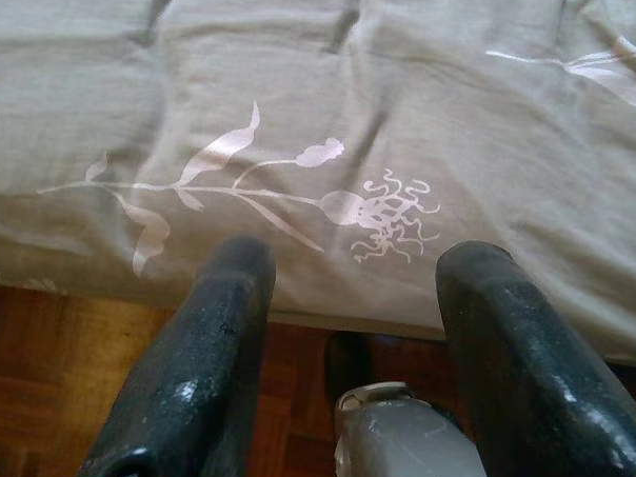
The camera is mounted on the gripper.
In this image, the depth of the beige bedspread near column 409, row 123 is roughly 26.7 cm.
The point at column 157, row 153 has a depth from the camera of 28.0 cm.
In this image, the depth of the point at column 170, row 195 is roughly 27.6 cm.
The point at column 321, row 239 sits 26.7 cm from the camera.
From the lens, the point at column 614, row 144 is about 25.5 cm away.
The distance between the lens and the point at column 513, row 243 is 24.9 cm.
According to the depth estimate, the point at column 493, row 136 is 26.0 cm from the camera.
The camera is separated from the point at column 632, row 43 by 26.5 cm.
